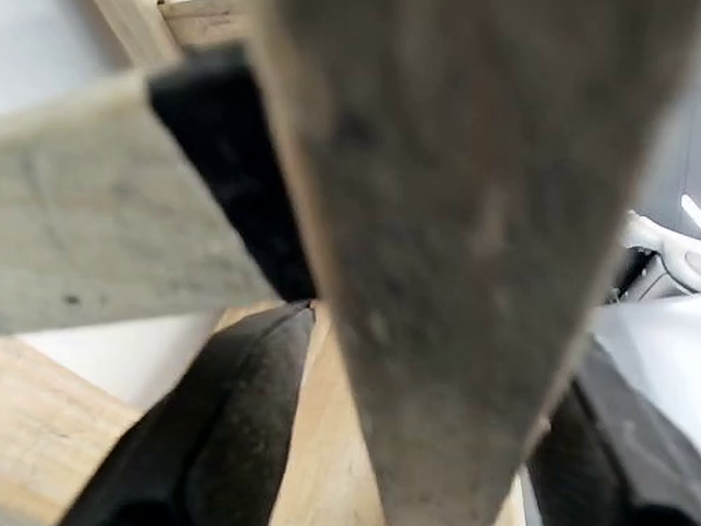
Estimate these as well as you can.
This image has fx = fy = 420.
Prompt: Locate a crossbar with one point.
Response: (x=69, y=229)

Prompt: What is the Euclidean distance between the spot at pixel (x=225, y=355) and the spot at pixel (x=537, y=127)?
Response: about 5.9 cm

Prompt: Say the depth of the spot at pixel (x=126, y=189).
Response: about 4.8 cm

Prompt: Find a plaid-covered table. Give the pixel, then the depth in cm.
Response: This image doesn't seem to have a plaid-covered table in it.

